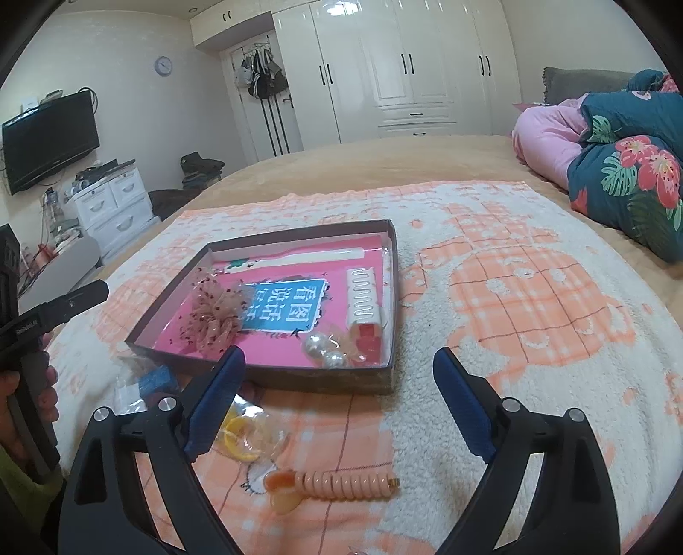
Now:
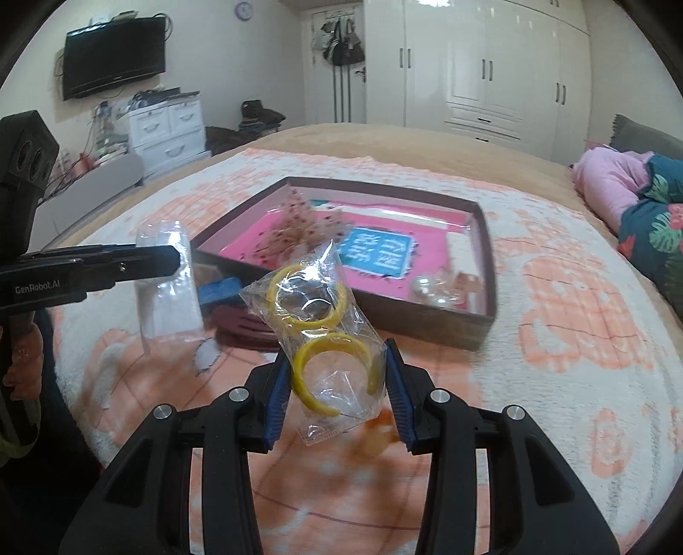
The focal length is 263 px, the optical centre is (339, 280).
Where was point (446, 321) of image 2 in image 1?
[339, 378]
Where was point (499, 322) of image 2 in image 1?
[417, 355]
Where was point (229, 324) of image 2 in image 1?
hidden
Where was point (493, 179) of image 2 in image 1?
[423, 177]
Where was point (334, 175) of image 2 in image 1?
[258, 225]
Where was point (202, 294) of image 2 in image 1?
[142, 384]
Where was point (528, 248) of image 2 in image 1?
[457, 249]
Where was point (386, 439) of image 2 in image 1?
[294, 498]
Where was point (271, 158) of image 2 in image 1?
[204, 218]
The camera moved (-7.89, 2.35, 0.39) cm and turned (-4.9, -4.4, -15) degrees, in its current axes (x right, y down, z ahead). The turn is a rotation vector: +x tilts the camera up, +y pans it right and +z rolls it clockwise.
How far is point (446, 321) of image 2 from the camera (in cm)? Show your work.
Match in image 1: (339, 378)
Lens distortion: too large to triangulate
Estimated depth ~ 17.6 cm
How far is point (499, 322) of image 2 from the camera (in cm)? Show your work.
Match in image 1: (417, 355)
Lens distortion: too large to triangulate
Estimated depth ~ 20.1 cm
